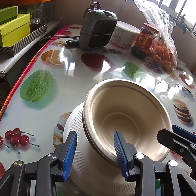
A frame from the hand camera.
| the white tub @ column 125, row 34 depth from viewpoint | 37.8 centimeters. |
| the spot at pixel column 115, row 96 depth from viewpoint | 17.7 centimeters. |
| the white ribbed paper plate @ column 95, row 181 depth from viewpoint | 11.5 centimeters. |
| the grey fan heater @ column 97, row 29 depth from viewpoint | 28.4 centimeters. |
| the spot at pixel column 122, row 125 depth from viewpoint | 17.7 centimeters. |
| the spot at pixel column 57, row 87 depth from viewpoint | 23.2 centimeters. |
